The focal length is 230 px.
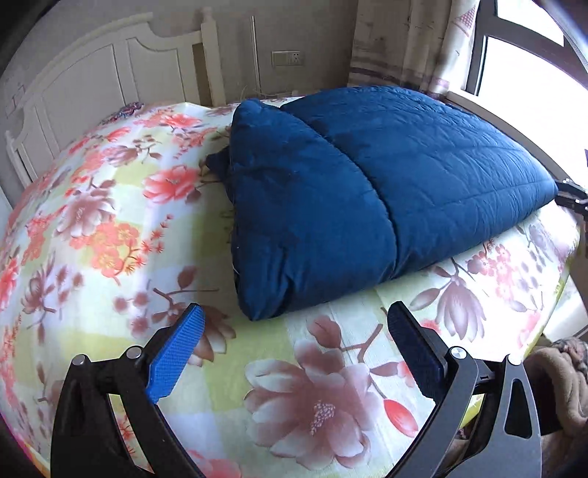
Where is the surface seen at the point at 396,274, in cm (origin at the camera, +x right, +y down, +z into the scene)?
(6.4, 2.0, 13.3)

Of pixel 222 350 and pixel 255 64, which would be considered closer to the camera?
pixel 222 350

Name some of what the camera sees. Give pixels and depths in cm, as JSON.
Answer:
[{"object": "floral bedsheet", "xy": [110, 220], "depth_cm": 16.1}, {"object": "dark blue padded jacket", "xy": [367, 191], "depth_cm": 12.8}]

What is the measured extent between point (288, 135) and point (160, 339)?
0.544ft

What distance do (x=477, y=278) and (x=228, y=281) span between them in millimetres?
202

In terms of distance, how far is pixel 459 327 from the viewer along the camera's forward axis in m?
0.12

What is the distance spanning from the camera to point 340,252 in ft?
0.37

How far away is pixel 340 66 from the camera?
96.0cm

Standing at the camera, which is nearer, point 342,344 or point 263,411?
point 263,411

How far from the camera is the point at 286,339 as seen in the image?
0.13m

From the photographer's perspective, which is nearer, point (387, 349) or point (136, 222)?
point (387, 349)

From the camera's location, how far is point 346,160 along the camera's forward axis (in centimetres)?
14.4

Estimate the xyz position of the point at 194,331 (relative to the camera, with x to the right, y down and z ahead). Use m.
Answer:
(-0.051, 0.044, 0.100)

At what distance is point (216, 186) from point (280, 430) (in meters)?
0.22

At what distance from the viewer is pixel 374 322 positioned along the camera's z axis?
132 millimetres

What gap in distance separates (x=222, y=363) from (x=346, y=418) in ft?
0.26

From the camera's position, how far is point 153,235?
0.18 meters

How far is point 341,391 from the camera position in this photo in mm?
106
